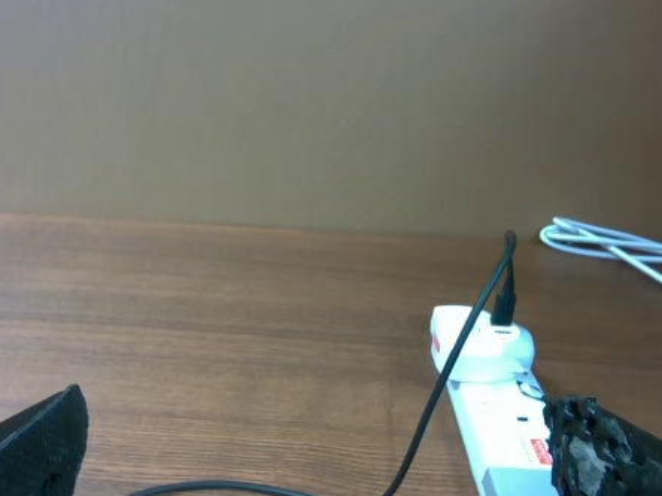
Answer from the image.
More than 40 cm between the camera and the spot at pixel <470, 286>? Yes.
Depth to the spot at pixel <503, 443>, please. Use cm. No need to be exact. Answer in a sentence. From the lens, the spot at pixel <503, 443> is about 31 cm away.
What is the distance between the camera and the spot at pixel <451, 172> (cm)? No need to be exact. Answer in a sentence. The spot at pixel <451, 172> appears at a camera distance of 62 cm.
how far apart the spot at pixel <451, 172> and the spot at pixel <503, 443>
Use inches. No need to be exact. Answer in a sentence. distance from the spot at pixel <451, 172> to the spot at pixel <503, 443> is roughly 15 in
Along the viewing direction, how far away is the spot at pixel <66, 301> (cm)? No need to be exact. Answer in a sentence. The camera is separated from the spot at pixel <66, 301> by 46 cm.
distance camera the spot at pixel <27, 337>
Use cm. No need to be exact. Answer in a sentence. From the viewpoint of this photo, the spot at pixel <27, 337> is 40 cm away.
